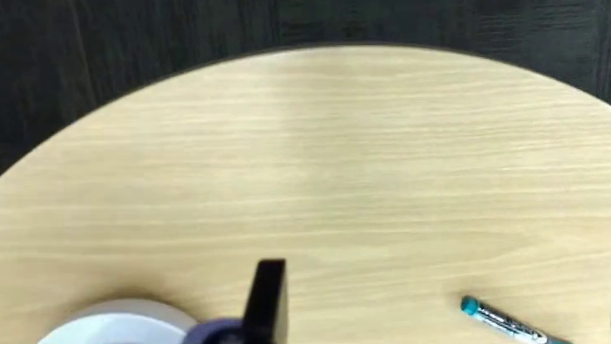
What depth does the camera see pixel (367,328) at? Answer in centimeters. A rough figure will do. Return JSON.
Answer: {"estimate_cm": 56}
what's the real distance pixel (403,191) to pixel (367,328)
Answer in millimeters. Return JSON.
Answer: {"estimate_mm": 139}
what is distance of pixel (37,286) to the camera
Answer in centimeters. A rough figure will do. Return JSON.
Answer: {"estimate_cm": 53}
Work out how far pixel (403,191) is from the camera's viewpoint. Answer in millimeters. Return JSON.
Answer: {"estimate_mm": 512}
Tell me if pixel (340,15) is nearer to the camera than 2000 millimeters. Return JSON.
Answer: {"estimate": true}
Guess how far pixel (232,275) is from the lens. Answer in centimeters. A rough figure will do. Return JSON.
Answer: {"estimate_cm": 54}
